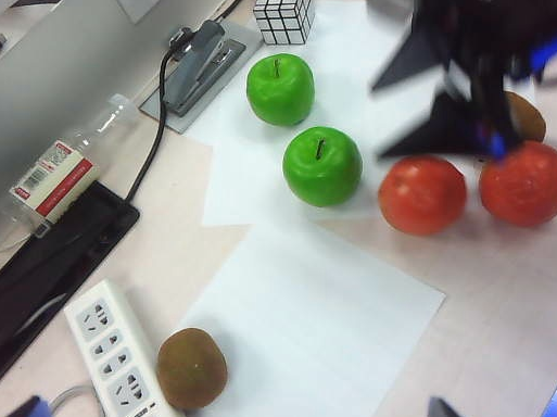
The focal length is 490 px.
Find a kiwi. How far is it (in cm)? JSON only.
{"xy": [192, 369], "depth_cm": 43.3}
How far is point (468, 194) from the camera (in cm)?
49.6
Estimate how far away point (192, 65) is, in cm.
63.1
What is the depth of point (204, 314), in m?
0.511
